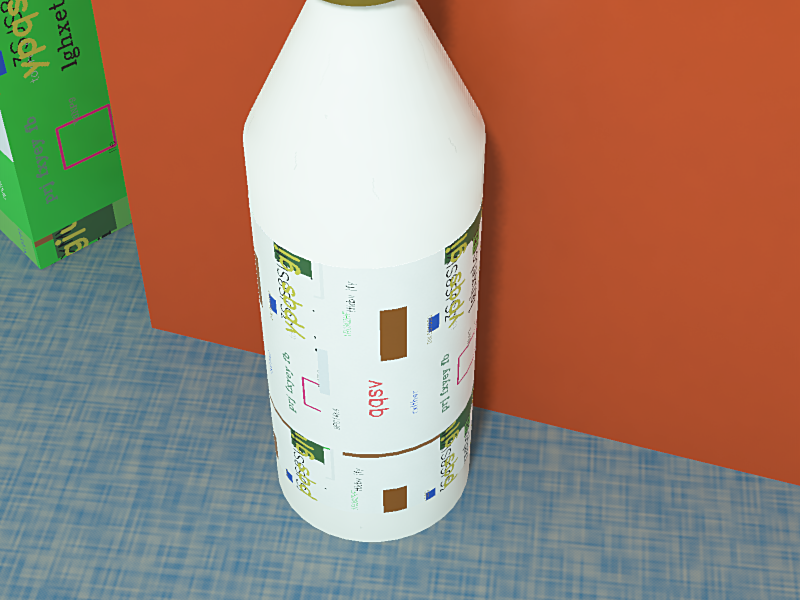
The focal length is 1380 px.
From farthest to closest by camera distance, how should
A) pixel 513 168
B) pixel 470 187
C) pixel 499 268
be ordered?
pixel 499 268
pixel 513 168
pixel 470 187

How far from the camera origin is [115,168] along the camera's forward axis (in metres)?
0.527

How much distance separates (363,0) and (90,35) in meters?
0.195

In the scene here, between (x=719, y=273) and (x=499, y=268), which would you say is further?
(x=499, y=268)

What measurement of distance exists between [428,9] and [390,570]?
0.570 feet

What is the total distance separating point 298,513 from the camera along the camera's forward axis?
446 millimetres

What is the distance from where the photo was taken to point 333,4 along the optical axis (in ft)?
1.063

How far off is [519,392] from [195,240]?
4.78 inches

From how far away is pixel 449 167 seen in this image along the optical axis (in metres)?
0.347

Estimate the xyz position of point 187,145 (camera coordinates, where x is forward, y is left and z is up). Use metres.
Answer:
(0.438, 0.068, 0.049)

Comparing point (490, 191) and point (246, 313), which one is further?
point (246, 313)

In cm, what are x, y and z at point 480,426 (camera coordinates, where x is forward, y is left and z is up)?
(47.3, -2.8, -4.3)

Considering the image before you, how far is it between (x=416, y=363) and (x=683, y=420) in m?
0.112

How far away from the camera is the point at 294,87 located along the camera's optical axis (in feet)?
1.112

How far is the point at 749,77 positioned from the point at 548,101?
0.182ft

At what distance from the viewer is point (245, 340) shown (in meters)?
0.495

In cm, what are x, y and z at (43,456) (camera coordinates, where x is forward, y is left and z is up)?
(46.4, 12.0, -5.3)

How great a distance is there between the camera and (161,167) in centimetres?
44.9

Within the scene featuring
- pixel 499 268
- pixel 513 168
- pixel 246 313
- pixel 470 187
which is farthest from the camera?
pixel 246 313

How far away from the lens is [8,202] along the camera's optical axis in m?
0.520

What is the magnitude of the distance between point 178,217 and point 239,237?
0.073ft

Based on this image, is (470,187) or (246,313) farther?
(246,313)

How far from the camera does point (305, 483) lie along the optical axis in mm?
430
